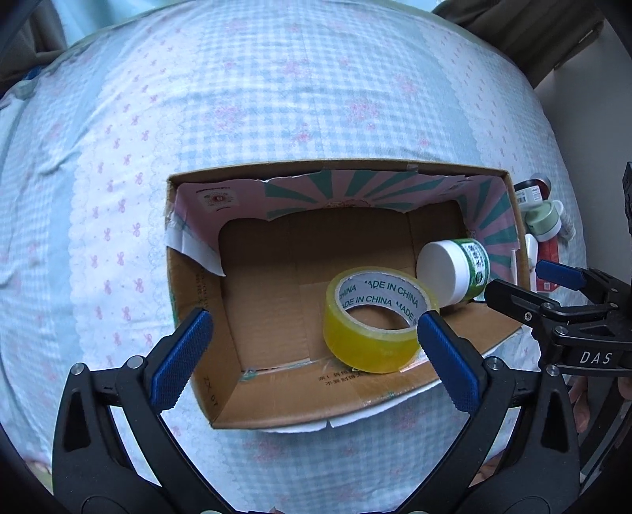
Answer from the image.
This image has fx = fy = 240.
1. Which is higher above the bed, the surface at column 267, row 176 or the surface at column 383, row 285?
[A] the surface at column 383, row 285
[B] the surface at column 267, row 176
B
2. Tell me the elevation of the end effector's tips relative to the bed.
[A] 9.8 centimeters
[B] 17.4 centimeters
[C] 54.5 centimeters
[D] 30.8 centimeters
A
